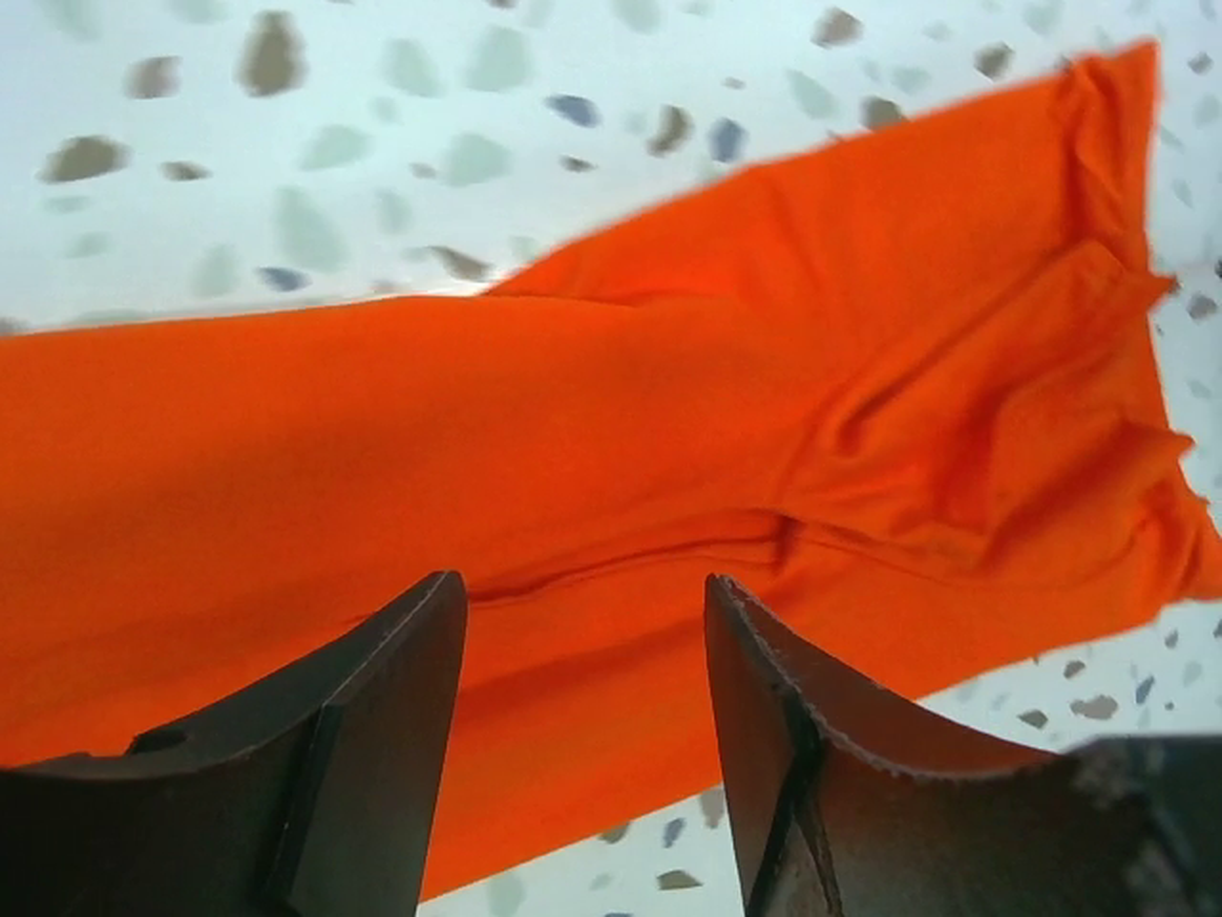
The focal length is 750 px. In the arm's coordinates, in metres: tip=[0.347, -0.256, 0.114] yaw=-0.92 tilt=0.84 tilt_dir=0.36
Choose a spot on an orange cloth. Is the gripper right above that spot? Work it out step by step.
Orange cloth: pixel (850, 381)
Spot straight below the gripper: (502, 528)
Error right in the picture ≈ 0.130 m
Error up in the picture ≈ 0.050 m
Picture right, in the arm's axes = (cos(yaw), sin(yaw)) = (cos(-0.92), sin(-0.92)) = (0.606, -0.796)
Picture up, in the arm's axes = (-sin(yaw), cos(yaw)) = (0.796, 0.606)
Move = error right * picture right + error up * picture up = 0.130 * (0.606, -0.796) + 0.050 * (0.796, 0.606) = (0.119, -0.073) m
New position = tip + move = (0.347, -0.256) + (0.119, -0.073) = (0.466, -0.329) m
Distance to move = sqrt(0.119^2 + (-0.073)^2) = 0.140 m
Lined up (within 0.02 m)? 0.140 >= 0.02, so no
